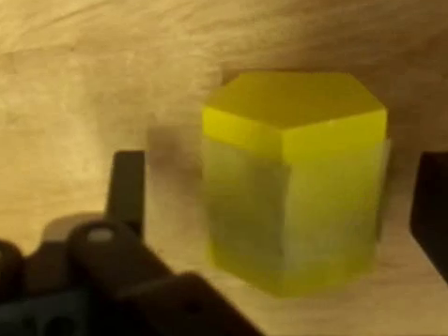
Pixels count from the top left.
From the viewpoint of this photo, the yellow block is 0.13 m away.
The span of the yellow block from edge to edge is 0.04 m.
